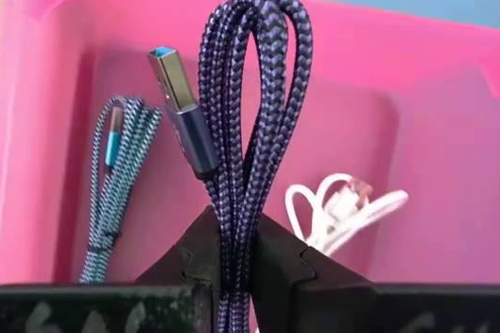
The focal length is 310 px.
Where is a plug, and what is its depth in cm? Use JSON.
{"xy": [179, 96], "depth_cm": 7.9}
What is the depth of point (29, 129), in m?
0.12
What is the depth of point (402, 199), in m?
0.16
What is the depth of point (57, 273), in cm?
16.1
